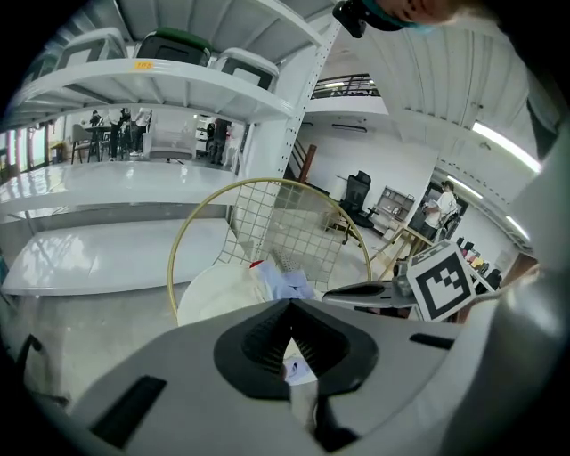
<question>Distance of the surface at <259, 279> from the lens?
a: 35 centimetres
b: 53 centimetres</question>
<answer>a</answer>
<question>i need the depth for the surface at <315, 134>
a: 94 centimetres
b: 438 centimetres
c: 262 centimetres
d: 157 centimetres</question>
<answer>b</answer>
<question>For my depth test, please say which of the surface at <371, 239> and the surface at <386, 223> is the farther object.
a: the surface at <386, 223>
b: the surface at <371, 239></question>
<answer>a</answer>
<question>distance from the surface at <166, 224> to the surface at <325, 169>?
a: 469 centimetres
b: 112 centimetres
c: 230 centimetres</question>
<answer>a</answer>
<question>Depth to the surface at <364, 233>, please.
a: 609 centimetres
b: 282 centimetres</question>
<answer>b</answer>
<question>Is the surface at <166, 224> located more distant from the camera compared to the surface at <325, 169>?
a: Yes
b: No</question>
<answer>b</answer>
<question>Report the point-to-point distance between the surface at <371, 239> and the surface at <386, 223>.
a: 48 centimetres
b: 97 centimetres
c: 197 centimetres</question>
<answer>b</answer>
